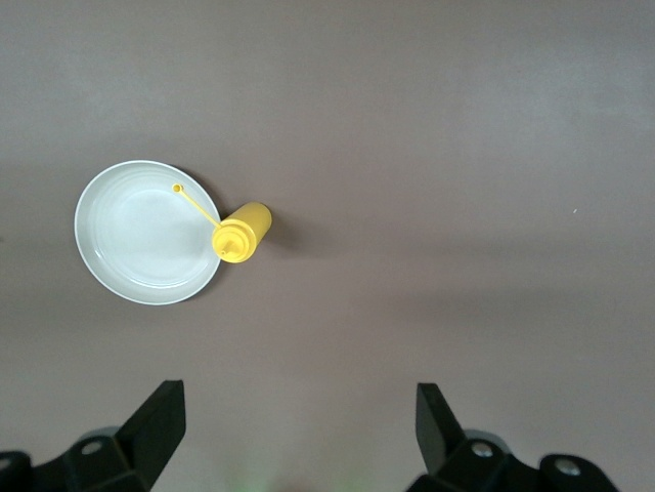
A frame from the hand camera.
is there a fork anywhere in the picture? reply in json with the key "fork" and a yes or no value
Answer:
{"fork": "no"}
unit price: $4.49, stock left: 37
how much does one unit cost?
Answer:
one unit costs $4.49.
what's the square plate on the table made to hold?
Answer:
the plate is actually round, and it's made to hold food.
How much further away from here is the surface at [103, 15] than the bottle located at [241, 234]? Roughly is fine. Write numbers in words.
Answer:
seventy-nine millimetres
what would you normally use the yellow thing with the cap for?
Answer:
it's a squeeze bottle, normally used for dispensing sauces like mustard.
